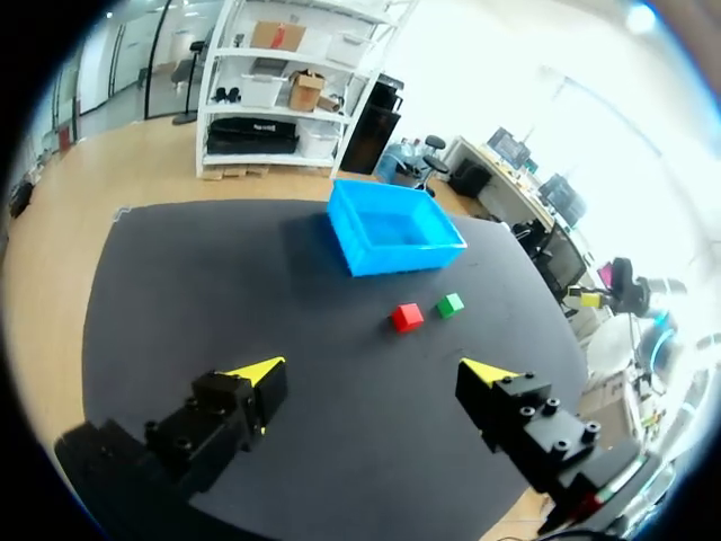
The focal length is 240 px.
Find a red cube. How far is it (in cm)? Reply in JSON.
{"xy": [407, 316], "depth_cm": 32.4}
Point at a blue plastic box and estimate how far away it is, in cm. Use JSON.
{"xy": [391, 228], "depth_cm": 47.5}
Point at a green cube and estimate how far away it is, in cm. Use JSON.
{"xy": [452, 303], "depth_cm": 37.5}
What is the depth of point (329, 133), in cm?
160.3
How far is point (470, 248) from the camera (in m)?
0.57
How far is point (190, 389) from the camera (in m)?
0.18
